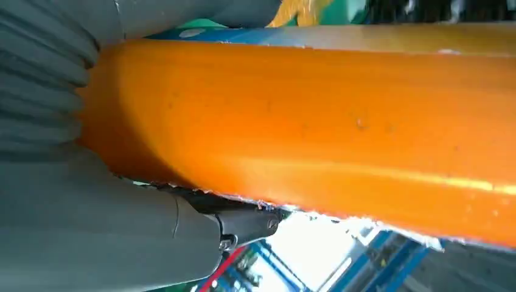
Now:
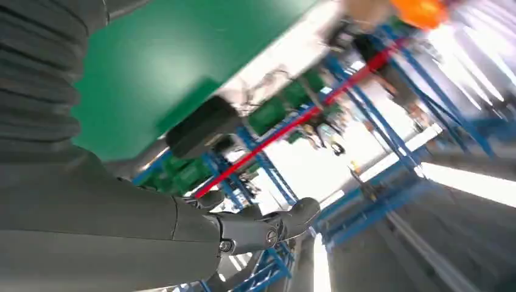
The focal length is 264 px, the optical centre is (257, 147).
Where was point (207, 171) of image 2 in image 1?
hidden
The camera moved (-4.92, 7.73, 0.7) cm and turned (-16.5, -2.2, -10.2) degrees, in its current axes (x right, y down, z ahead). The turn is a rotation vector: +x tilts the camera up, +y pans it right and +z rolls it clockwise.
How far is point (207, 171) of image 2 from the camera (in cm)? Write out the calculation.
In image 1: hidden, so can't triangulate
Depth by eye ≈ 319.1 cm
